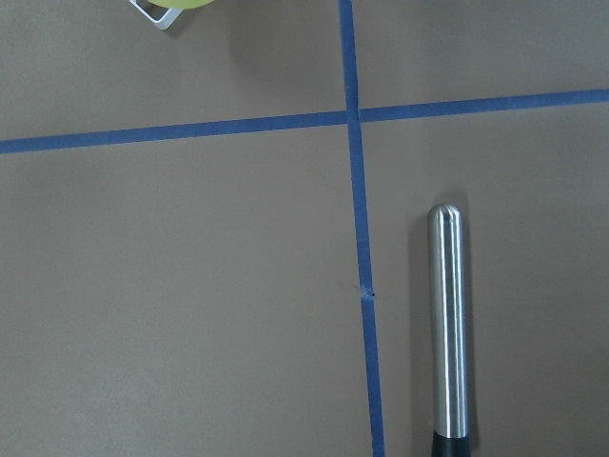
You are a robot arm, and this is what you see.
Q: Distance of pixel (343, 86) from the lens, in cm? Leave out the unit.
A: 33.1
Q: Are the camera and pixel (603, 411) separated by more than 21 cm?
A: Yes
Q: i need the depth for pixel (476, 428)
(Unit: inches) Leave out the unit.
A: 14.0
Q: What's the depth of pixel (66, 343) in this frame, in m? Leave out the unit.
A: 0.347
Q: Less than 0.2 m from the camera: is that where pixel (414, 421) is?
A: No
